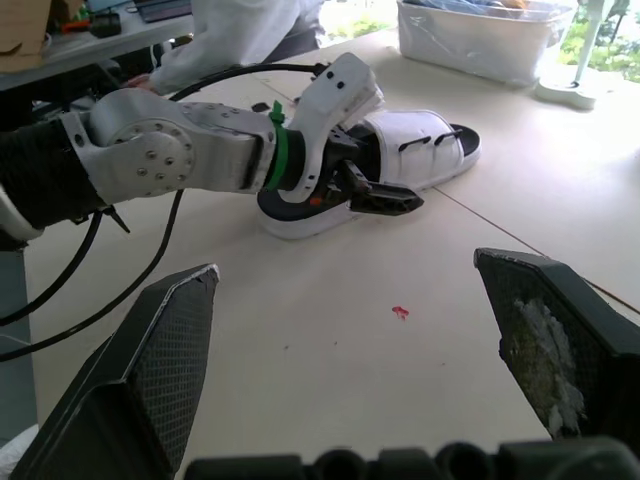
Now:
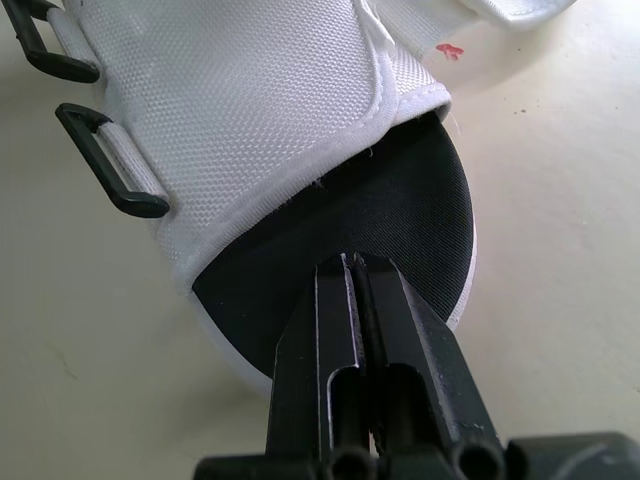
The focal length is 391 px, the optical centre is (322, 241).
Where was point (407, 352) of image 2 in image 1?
on the gripper
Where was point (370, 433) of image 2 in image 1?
on the gripper
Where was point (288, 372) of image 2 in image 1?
on the gripper
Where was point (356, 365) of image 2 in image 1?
on the gripper
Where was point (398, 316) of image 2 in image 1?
on the gripper
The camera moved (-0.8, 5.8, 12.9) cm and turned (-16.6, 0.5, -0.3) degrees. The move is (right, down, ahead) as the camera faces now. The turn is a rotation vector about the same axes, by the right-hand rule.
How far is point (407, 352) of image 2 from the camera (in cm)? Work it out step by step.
Same point in image 1: it moves with the camera, so can't triangulate
Depth by eye ~ 6.2 cm
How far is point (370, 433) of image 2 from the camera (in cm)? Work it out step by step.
Same point in image 1: it moves with the camera, so can't triangulate
Depth by eye ~ 6.0 cm
